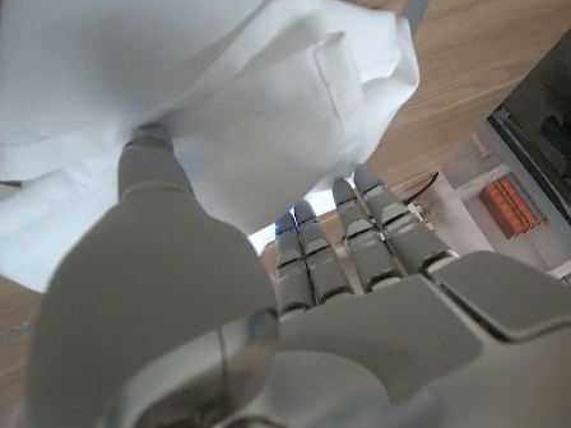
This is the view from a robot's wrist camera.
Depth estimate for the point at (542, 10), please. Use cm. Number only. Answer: 21
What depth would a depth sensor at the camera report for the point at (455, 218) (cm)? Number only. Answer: 56
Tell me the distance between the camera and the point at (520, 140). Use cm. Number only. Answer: 139
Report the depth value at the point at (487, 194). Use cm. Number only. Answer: 53
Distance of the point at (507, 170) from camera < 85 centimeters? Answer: Yes.
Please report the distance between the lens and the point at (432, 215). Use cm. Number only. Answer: 58
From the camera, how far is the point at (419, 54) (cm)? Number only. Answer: 19
